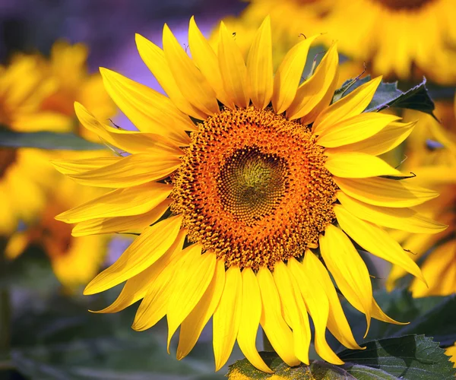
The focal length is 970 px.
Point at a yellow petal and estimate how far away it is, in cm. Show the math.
Location: (129, 171)
Edges: (68, 176), (180, 163)
Size in pixels = √((180 − 68)² + (176 − 163)²) = 113 px
True size ≈ 6.2 cm
Distance = focal length × true size / size in pixels = 970 × 6.2 / 113 = 53.2 cm
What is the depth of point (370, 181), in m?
0.532
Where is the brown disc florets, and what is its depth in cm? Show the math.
Location: (254, 188)
Edges: (191, 139), (318, 238)
Size in pixels = √((318 − 191)² + (238 − 139)²) = 161 px
True size ≈ 9.3 cm
Distance = focal length × true size / size in pixels = 970 × 9.3 / 161 = 56.0 cm
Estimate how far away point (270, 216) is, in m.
0.570
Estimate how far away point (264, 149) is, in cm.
56.6
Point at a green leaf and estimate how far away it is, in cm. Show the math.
Location: (393, 96)
Edges: (337, 90), (433, 102)
Size in pixels = √((433 − 337)² + (102 − 90)²) = 97 px
True size ≈ 5.5 cm
Distance = focal length × true size / size in pixels = 970 × 5.5 / 97 = 55.0 cm
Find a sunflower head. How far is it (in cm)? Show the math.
Location: (247, 197)
Edges: (104, 81), (393, 321)
Size in pixels = √((393 − 104)² + (321 − 81)²) = 376 px
True size ≈ 21.0 cm
Distance = focal length × true size / size in pixels = 970 × 21.0 / 376 = 54.2 cm
